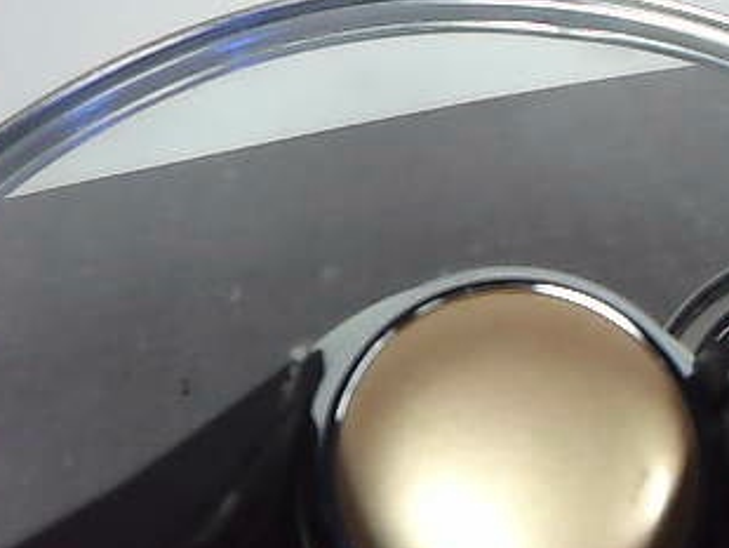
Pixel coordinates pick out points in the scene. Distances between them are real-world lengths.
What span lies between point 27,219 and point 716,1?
0.582 meters

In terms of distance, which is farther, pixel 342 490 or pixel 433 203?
pixel 433 203

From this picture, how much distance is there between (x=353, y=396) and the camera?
11.3 centimetres

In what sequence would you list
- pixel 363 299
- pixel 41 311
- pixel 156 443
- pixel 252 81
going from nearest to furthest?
pixel 156 443
pixel 363 299
pixel 41 311
pixel 252 81

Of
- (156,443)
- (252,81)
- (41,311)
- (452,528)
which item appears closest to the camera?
(452,528)

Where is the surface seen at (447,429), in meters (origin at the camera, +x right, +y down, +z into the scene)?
(0.008, 0.015, 0.108)

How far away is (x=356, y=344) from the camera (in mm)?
119

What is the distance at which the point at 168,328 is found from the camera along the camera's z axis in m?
0.732

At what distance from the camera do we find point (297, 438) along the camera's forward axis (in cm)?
11.2

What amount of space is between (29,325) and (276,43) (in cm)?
60.8

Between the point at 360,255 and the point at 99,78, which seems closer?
the point at 99,78

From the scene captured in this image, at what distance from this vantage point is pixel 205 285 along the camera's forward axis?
0.761m

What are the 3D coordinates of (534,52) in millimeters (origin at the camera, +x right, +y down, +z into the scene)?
(141, -184, 869)

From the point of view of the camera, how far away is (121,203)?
86.1cm

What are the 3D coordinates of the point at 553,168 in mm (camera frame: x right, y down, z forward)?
(141, -79, 789)

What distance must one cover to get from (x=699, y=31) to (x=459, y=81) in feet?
2.277

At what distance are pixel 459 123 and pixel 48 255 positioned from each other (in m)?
0.325

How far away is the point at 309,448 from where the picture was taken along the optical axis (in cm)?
11.5

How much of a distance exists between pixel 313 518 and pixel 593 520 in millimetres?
29

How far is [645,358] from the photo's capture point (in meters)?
0.110

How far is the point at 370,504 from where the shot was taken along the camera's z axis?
0.348 feet

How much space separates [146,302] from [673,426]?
67.6 centimetres

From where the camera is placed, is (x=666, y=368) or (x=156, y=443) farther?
(x=156, y=443)
